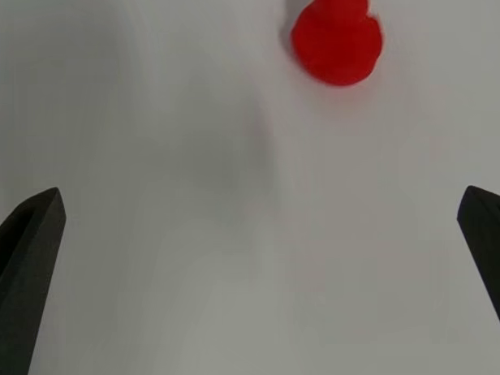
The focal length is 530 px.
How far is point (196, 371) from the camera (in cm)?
24.7
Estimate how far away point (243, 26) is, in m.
0.290
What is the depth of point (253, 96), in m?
0.281
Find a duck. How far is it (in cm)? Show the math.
Position in the image: (337, 32)
Endpoints: (304, 7), (379, 57)
Size in pixels = √((379 - 304)² + (57 - 7)²) = 90 px
Physical size ≈ 4.6 cm
Depth = focal length · physical size / size in pixels = 530 · 4.6 / 90 = 27.1 cm
